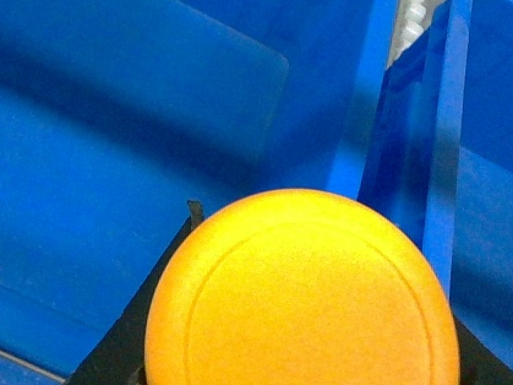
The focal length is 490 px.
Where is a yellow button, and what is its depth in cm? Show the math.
Location: (303, 299)
Endpoints: (153, 296), (445, 296)
Apparent size = 445 - 153 = 292 px
Real size ≈ 3.8 cm
Depth = focal length * real size / apparent size = 490 * 3.8 / 292 = 6.4 cm
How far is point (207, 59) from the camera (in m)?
0.432
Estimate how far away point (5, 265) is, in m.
0.310
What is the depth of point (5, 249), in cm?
31.4
